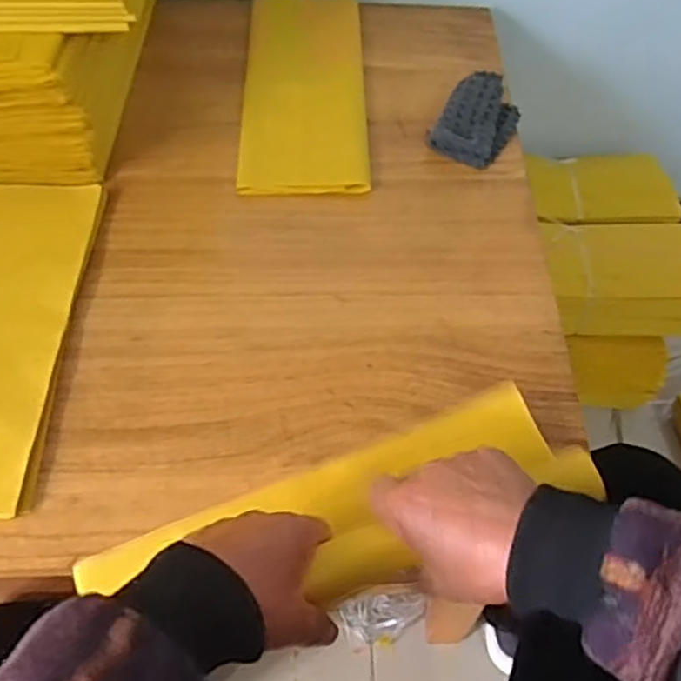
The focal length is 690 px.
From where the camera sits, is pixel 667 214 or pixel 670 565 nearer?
pixel 670 565

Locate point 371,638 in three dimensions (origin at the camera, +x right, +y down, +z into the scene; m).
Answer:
(0.040, 0.359, 0.840)

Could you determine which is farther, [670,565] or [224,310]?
[224,310]

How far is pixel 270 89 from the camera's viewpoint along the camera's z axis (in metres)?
0.697

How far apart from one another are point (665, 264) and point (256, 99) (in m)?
0.529

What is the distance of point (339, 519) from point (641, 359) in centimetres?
59.5

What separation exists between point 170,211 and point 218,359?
0.163 m

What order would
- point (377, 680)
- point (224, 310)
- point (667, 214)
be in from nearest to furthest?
point (224, 310) < point (377, 680) < point (667, 214)

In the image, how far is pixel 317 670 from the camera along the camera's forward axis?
0.828 meters

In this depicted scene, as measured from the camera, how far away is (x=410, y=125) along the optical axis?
0.684 metres

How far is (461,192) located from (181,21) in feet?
1.306

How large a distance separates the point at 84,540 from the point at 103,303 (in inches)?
7.52

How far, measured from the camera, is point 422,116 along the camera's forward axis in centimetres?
69.0

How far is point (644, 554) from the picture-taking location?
298mm

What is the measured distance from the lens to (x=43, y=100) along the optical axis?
0.571 meters

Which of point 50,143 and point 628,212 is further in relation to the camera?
point 628,212

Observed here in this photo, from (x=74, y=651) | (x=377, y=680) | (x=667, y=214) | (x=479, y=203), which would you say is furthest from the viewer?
(x=667, y=214)

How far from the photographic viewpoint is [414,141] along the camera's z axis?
0.672m

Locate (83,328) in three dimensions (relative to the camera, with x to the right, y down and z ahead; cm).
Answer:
(-19.8, -1.0, 55.3)

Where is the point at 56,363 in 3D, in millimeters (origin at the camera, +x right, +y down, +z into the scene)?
(-209, 16, 528)

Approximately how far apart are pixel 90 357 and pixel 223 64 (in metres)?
0.368

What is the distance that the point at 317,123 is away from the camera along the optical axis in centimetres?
67.4

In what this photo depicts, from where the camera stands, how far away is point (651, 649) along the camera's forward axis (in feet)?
0.940
